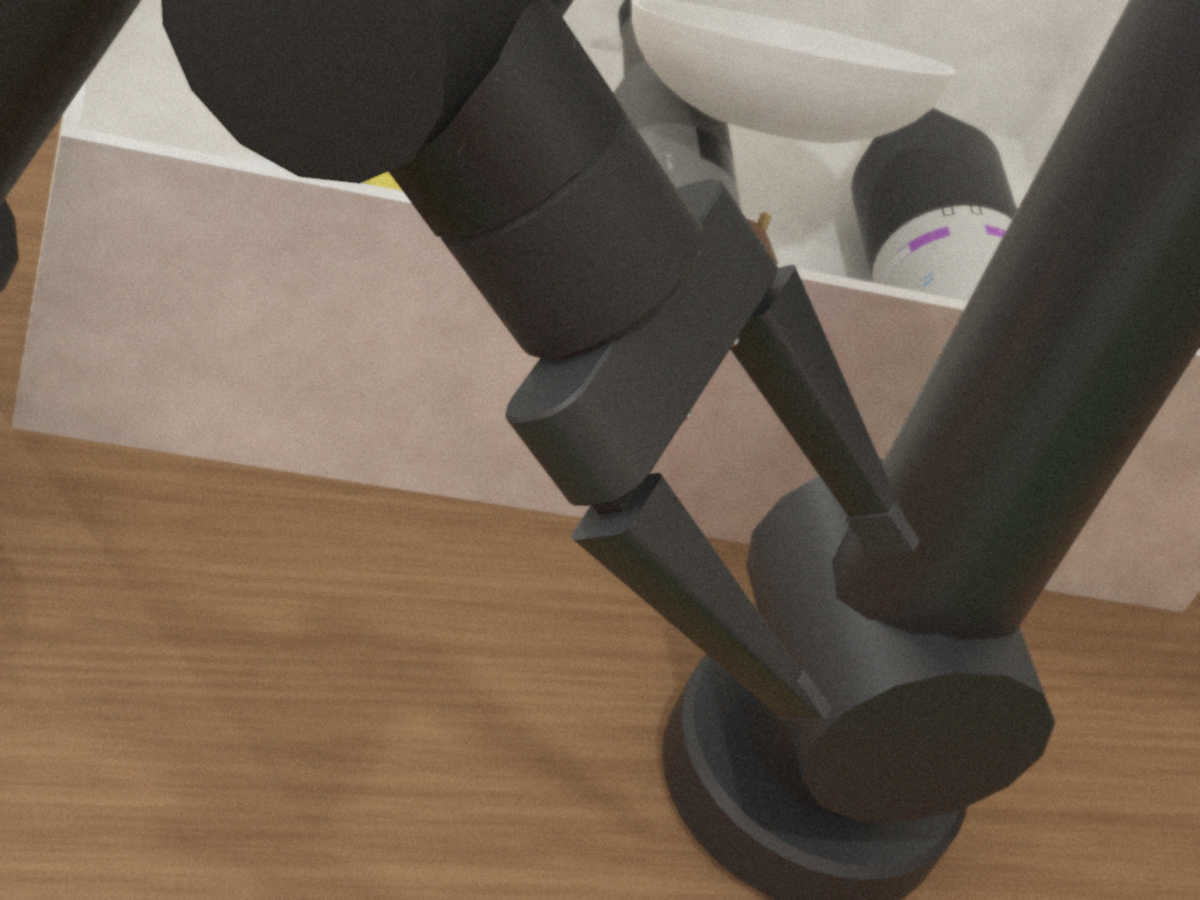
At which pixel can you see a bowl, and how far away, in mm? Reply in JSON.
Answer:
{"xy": [785, 75], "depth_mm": 1038}

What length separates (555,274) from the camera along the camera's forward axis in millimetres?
605

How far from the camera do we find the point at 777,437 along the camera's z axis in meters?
1.010

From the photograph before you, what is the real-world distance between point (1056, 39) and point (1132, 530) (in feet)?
1.301

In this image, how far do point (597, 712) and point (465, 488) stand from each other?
0.432ft

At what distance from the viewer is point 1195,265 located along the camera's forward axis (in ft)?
2.293

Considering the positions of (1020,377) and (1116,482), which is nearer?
(1020,377)

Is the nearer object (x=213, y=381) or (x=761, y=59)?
(x=213, y=381)

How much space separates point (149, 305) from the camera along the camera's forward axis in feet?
3.029

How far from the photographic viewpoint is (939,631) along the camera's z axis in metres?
0.830

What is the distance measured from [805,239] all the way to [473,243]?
66.4 cm

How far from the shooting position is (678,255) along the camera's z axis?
61.7cm

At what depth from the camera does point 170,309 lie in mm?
926

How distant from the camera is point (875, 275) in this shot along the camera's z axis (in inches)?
46.76

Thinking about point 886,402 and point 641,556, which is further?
point 886,402

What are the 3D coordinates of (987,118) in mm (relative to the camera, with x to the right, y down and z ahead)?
(249, -213, 1382)

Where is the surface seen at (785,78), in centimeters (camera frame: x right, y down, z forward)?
(9.0, -17.9, 103.9)
